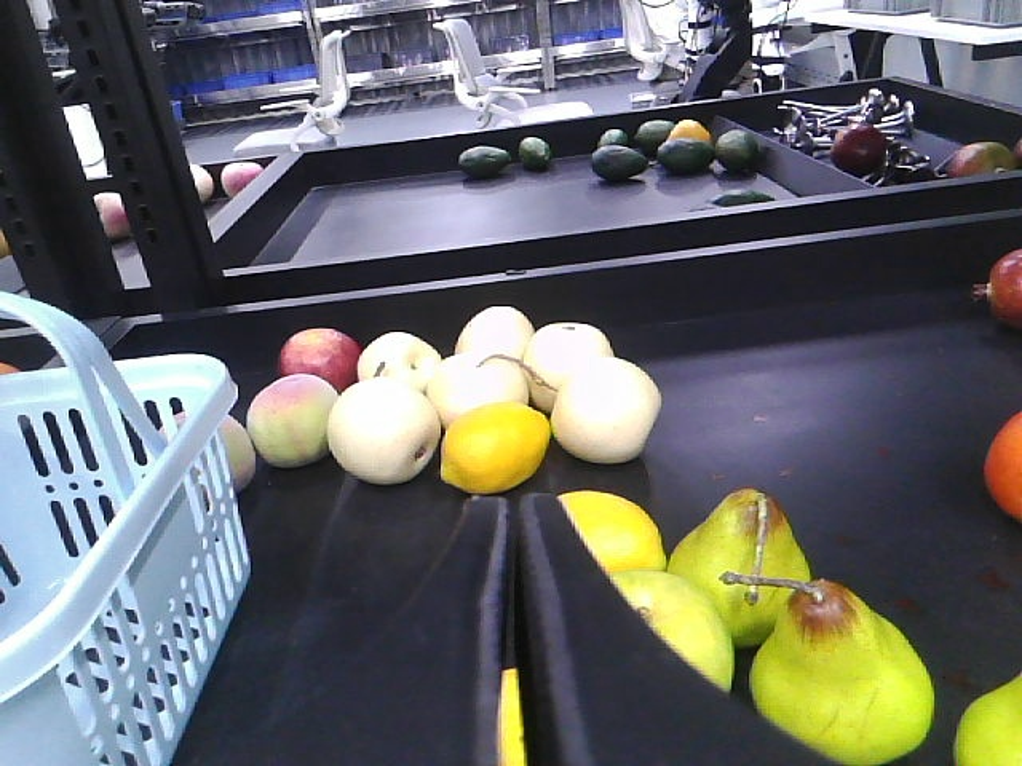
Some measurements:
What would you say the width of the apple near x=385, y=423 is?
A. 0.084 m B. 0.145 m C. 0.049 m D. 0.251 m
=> A
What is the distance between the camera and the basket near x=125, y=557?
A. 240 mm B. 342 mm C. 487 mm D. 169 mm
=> B
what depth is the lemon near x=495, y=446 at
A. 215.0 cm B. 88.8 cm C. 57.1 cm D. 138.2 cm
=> C
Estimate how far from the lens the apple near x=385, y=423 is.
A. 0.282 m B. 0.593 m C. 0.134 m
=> B
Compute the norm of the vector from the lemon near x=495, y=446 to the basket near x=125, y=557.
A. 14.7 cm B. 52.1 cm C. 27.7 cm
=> C
